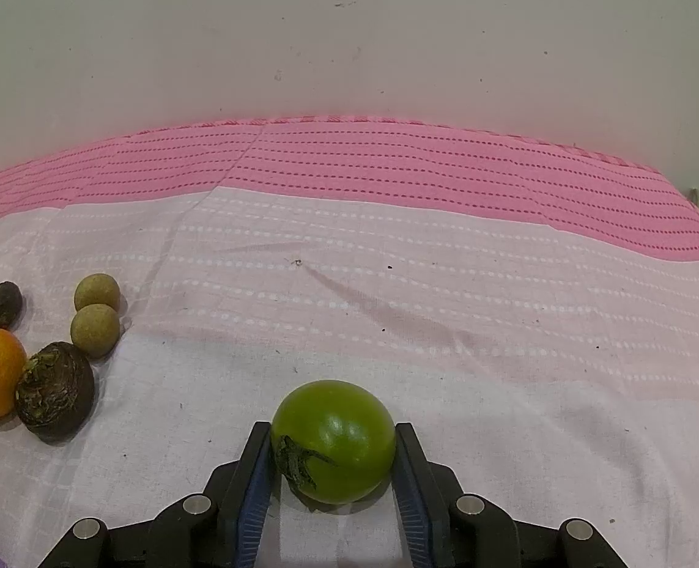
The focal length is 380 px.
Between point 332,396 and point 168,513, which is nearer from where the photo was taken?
point 168,513

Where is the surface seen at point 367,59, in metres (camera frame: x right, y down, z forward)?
(0.019, -0.209, 0.305)

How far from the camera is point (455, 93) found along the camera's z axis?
0.319 meters

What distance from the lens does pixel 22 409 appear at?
0.323ft

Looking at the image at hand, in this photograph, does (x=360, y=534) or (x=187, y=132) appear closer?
(x=360, y=534)

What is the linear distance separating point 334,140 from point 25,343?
26.4 centimetres

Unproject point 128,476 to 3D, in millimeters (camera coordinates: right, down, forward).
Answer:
(-77, 64, 101)

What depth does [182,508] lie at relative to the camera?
6.6 centimetres

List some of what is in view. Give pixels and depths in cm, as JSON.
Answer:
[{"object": "green tomato", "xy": [333, 438], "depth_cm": 9.1}]

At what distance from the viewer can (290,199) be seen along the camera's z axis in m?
0.226

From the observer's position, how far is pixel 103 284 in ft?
0.487

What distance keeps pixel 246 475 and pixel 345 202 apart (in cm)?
17.4

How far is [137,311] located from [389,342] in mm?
116

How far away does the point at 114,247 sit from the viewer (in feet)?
0.641

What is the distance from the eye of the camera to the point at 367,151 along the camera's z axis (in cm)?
28.3

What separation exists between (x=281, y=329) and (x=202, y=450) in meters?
0.058

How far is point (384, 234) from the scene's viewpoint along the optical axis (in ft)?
0.656

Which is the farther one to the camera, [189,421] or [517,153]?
[517,153]
